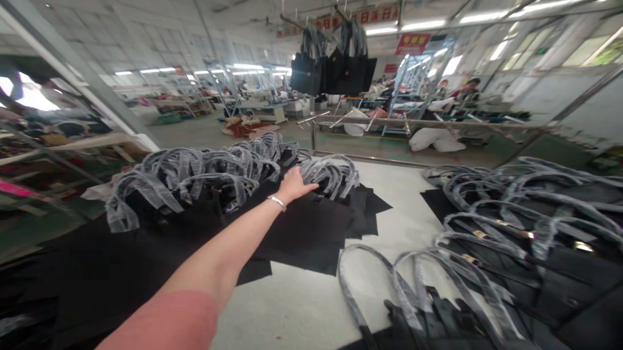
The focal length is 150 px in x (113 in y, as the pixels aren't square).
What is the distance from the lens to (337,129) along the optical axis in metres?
3.97

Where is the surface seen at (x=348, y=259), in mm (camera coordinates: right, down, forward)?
(113, 351, 489)

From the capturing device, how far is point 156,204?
504 mm

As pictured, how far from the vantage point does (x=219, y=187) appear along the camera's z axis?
0.62 m

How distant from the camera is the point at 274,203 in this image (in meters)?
0.34

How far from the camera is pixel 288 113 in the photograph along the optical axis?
16.698 feet

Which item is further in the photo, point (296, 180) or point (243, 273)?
point (243, 273)

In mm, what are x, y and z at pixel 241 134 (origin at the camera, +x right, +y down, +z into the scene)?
(-1784, -1417, 3825)

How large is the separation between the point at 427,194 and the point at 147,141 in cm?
124.8

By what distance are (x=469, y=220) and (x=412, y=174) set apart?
0.43 m

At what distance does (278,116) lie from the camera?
4.56m

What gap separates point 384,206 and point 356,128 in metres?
3.35

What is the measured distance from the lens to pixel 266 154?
83.1 centimetres

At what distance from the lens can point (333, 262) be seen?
0.50 m

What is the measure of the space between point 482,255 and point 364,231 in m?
0.35

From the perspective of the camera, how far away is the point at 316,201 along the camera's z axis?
562 millimetres

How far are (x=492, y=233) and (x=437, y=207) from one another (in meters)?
0.20

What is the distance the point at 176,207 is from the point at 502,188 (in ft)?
3.83

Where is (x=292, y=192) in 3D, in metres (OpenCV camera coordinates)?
(-0.050, 0.052, 0.380)
